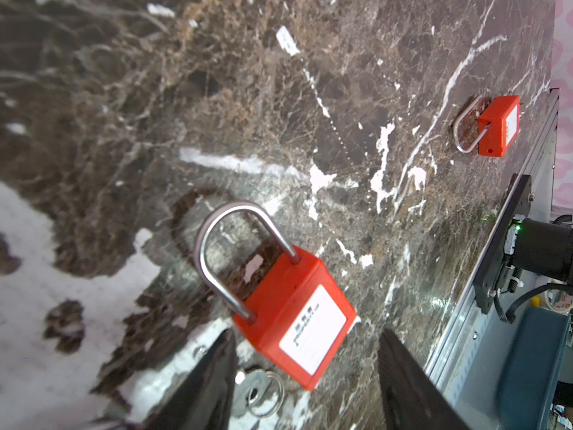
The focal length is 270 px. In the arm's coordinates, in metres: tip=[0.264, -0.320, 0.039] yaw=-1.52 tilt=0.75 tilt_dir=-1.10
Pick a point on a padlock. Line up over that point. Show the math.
Padlock: pixel (296, 316)
Where the gripper would land: (283, 328)
Gap right in the picture ≈ 0.006 m
Gap up in the picture ≈ 0.002 m
Picture right, in the arm's axes = (cos(yaw), sin(yaw)) = (cos(-1.52), sin(-1.52)) = (0.051, -0.999)
Picture up, in the arm's axes = (-sin(yaw), cos(yaw)) = (0.999, 0.051)
Move = gap right × picture right + gap up × picture up = 0.006 × (0.051, -0.999) + 0.002 × (0.999, 0.051) = (0.002, -0.006) m
New position = tip + move = (0.264, -0.320) + (0.002, -0.006) = (0.266, -0.326) m
Length of the move = √(0.002² + (-0.006)²) = 0.006 m
Lined up before moving (within 0.02 m)? 0.006 < 0.02, so yes
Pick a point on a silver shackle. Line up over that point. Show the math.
Silver shackle: pixel (234, 207)
Where the gripper would land: (283, 328)
Gap right in the picture ≈ -0.012 m
Gap up in the picture ≈ 0.044 m
Picture right, in the arm's axes = (cos(yaw), sin(yaw)) = (cos(-1.52), sin(-1.52)) = (0.051, -0.999)
Picture up, in the arm's axes = (-sin(yaw), cos(yaw)) = (0.999, 0.051)
Move = gap right × picture right + gap up × picture up = -0.012 × (0.051, -0.999) + 0.044 × (0.999, 0.051) = (0.043, 0.014) m
New position = tip + move = (0.264, -0.320) + (0.043, 0.014) = (0.307, -0.306) m
Length of the move = √(0.043² + 0.014²) = 0.045 m
Lined up before moving (within 0.02 m)? 0.045 ≥ 0.02, so no
